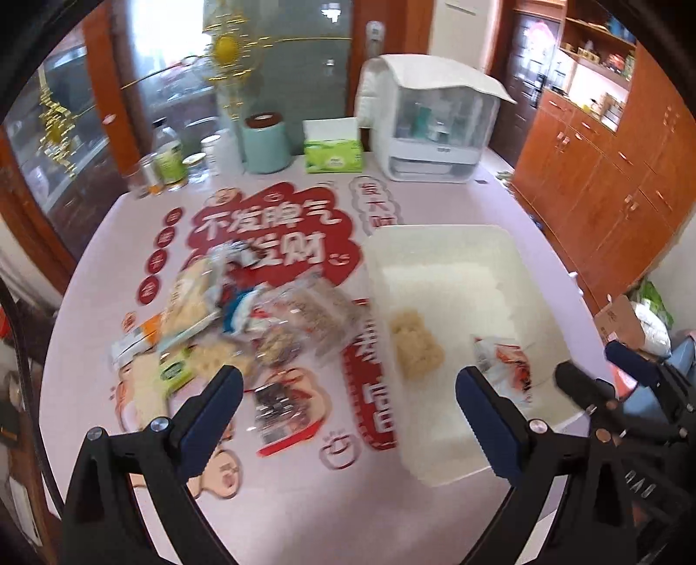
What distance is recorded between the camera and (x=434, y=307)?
15.05 inches

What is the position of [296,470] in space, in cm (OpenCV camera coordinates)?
(-5.7, 20.2, 25.5)

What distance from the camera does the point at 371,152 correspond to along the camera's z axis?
2.117 feet

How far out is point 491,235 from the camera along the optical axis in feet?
1.257

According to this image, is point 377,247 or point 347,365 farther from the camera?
point 377,247

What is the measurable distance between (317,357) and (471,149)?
0.545m

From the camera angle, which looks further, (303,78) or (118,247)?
(303,78)

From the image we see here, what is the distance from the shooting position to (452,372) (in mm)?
327

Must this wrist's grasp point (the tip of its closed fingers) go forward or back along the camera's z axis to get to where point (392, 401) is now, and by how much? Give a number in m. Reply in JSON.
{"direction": "forward", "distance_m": 0.155}

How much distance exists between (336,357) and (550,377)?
0.303 meters

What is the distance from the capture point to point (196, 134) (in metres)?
0.517

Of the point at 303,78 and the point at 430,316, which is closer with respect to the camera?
the point at 430,316

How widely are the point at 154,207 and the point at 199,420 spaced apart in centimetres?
66.9

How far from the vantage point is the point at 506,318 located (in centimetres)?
37.5

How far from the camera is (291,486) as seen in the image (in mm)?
244

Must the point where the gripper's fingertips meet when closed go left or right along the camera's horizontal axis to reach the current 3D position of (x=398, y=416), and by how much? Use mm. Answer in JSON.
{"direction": "right", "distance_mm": 54}

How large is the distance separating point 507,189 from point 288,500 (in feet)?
8.089

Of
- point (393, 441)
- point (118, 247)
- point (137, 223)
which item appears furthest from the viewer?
point (137, 223)

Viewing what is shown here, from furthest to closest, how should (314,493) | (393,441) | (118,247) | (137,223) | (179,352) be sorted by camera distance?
(137,223) → (118,247) → (179,352) → (393,441) → (314,493)

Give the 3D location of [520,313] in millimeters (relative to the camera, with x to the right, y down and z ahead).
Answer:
(268, 29, 350)

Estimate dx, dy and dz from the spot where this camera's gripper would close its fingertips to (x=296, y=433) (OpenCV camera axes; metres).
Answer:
(-0.058, 0.128, 0.150)

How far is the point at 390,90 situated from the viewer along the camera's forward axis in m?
0.399

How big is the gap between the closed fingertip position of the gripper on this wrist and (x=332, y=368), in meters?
0.208

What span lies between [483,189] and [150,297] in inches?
30.73

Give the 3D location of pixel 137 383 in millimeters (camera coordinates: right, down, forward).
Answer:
(-301, 128, 283)

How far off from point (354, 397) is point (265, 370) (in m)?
0.118

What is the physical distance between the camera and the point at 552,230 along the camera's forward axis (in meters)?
1.523
